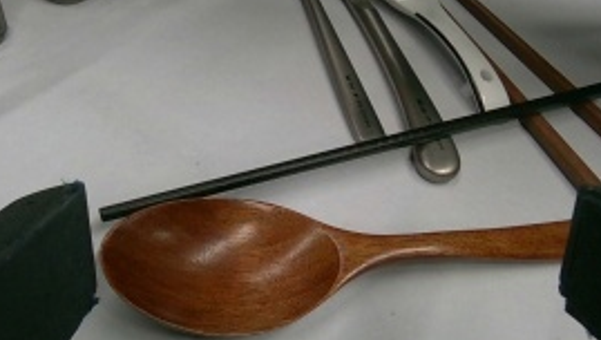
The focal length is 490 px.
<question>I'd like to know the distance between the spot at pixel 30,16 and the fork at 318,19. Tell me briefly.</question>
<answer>Looks like 12.8 centimetres.</answer>
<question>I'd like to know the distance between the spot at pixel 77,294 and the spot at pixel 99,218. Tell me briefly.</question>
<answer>Looks like 7.3 centimetres.</answer>
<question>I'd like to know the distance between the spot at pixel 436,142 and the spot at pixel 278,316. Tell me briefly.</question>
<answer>Looks like 10.2 centimetres.</answer>
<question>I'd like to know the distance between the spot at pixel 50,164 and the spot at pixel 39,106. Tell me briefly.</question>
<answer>Looks like 2.8 centimetres.</answer>
